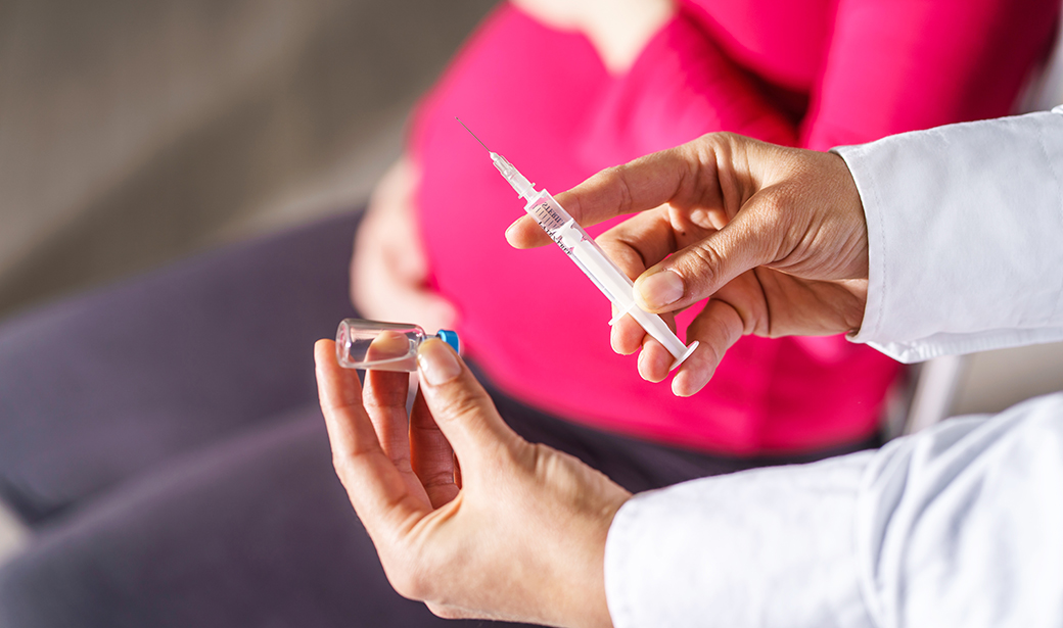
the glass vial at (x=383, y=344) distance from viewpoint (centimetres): 24.1
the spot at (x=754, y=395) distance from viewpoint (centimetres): 33.4
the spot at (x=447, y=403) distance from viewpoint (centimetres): 23.6
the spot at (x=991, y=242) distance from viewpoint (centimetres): 23.1
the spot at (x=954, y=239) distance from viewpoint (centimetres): 23.1
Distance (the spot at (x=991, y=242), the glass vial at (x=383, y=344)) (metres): 0.179
